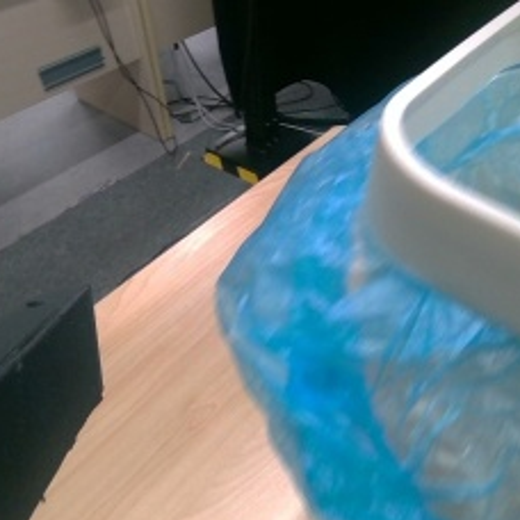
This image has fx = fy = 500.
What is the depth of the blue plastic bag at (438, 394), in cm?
14.6
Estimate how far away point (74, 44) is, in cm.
141.2
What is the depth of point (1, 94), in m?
1.333
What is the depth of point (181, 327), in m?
0.515
